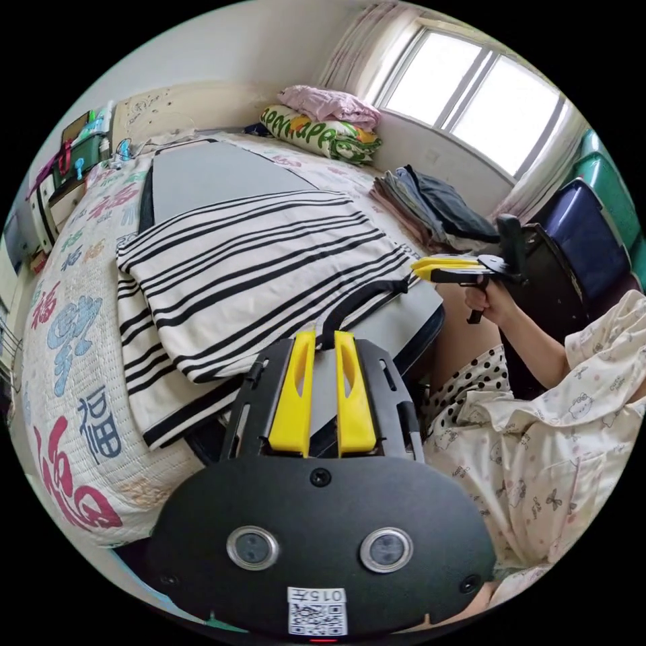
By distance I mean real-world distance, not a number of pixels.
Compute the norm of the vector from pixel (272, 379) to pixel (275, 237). 32.3cm
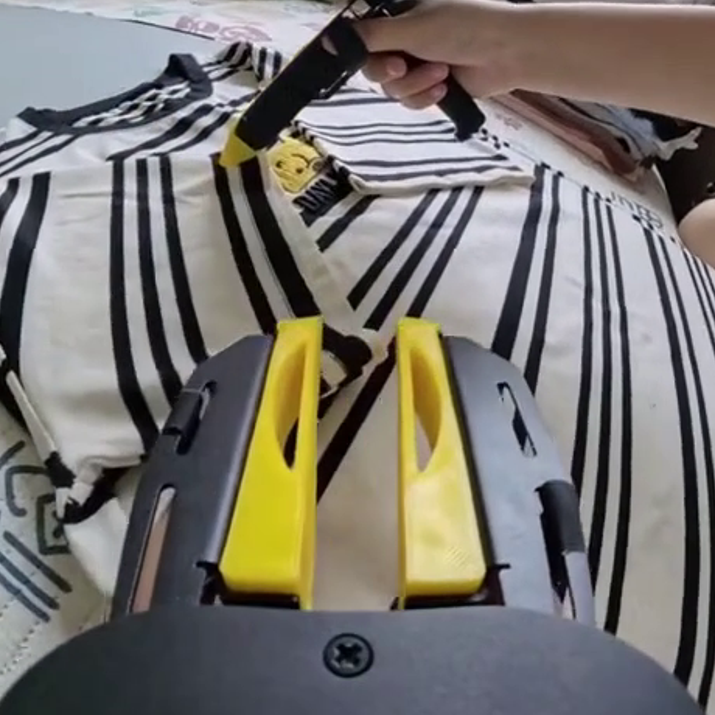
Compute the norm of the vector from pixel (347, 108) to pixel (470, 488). 46.2cm
